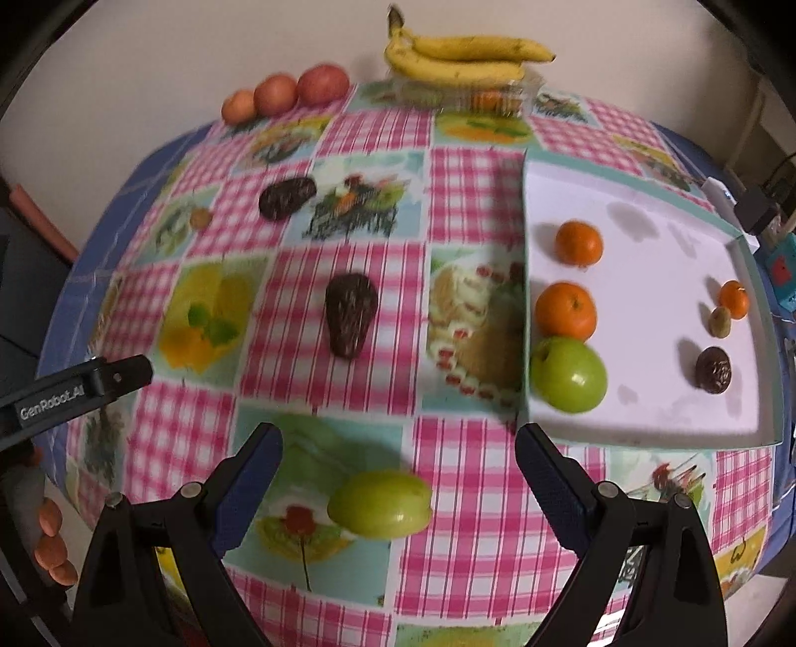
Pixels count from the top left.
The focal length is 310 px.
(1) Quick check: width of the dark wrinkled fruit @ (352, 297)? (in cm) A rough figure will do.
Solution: Roughly 3 centimeters.
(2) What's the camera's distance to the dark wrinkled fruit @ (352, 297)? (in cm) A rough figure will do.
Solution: 17 centimeters, roughly.
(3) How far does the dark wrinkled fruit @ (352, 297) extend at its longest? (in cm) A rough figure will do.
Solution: Best guess, 5 centimeters.
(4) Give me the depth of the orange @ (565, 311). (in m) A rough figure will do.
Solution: Roughly 0.15 meters from the viewpoint.
